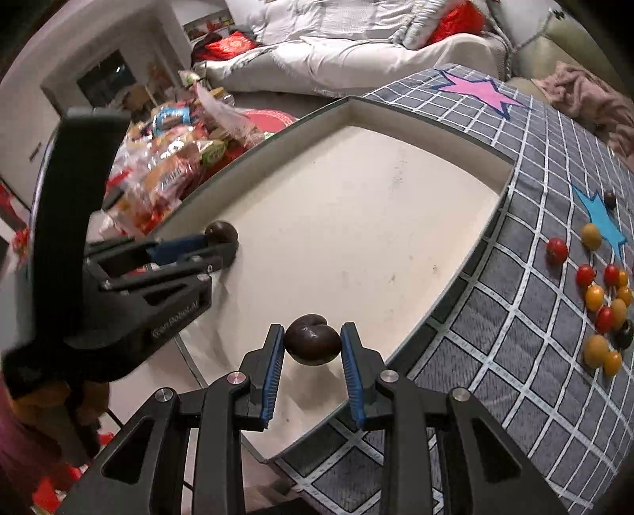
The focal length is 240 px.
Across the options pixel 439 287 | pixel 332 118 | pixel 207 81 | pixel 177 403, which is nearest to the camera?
pixel 177 403

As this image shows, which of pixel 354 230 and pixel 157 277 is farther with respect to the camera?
pixel 354 230

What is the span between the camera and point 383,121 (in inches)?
9.01

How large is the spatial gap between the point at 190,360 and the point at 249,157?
0.182 metres

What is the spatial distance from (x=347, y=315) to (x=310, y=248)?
0.058 metres

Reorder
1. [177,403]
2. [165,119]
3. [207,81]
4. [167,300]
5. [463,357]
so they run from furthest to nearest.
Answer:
[207,81] → [165,119] → [463,357] → [167,300] → [177,403]

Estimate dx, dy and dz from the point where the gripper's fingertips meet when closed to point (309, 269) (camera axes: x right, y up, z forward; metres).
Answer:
(-0.002, 0.037, 0.040)

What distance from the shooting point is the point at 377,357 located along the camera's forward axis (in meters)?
0.090

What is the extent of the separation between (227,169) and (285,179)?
57 mm

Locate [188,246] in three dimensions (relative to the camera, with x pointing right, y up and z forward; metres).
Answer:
(-0.098, 0.019, 0.176)

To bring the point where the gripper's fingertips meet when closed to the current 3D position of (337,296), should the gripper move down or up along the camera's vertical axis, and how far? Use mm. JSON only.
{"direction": "up", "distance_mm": 20}

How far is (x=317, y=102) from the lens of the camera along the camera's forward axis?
1.360 metres

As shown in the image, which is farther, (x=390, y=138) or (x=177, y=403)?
(x=390, y=138)

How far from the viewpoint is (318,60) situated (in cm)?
93.4

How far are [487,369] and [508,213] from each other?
0.135 metres

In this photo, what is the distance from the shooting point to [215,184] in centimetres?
20.3

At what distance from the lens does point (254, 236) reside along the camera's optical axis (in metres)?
0.196

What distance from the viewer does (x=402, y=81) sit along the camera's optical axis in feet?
1.007

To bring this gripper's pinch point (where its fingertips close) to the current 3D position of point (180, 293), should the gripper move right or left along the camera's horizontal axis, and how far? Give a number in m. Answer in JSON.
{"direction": "left", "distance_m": 0.061}

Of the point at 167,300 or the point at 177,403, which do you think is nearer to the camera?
the point at 177,403

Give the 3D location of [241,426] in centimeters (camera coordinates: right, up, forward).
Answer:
(-2.2, -4.9, 6.4)

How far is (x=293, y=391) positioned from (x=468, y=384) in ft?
0.350

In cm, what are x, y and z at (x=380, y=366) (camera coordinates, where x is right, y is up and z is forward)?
(2.6, -3.6, 8.4)

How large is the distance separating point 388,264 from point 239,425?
0.131 m

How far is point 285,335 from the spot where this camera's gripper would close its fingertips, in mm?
20

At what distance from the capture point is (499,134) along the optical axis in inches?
8.15

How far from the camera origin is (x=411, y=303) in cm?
14.2
